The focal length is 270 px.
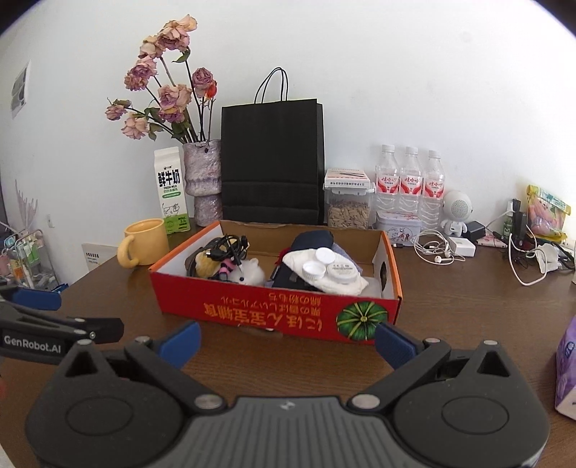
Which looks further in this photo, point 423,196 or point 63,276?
point 63,276

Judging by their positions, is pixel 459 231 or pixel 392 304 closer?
pixel 392 304

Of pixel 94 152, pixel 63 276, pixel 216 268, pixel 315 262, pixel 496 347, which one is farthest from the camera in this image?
pixel 63 276

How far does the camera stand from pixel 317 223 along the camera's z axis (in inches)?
25.08

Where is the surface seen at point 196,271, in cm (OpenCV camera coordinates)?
(-15.4, 1.9, 42.9)

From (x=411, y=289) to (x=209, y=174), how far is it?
550mm

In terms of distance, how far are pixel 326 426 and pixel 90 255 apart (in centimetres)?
148.0

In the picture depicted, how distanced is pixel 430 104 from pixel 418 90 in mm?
47

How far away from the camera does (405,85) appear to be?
0.53 m

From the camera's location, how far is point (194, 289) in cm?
32.5

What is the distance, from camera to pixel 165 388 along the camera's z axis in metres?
0.06

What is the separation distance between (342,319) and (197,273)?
0.25 metres

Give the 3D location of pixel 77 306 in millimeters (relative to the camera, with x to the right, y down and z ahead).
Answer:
(-379, 84, 367)

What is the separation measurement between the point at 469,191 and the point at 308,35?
2.004 ft

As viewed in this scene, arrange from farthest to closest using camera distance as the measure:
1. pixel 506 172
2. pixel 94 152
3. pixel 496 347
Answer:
1. pixel 94 152
2. pixel 506 172
3. pixel 496 347

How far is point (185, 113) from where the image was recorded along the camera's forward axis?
21.82 inches

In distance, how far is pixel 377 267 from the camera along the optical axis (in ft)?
1.47

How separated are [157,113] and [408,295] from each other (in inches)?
29.87

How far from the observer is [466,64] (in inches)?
17.73

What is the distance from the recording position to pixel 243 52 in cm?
59.0

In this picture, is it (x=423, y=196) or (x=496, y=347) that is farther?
(x=423, y=196)

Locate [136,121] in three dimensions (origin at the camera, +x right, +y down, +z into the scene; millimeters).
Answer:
(-381, -346, 527)

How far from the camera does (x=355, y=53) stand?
0.53 metres
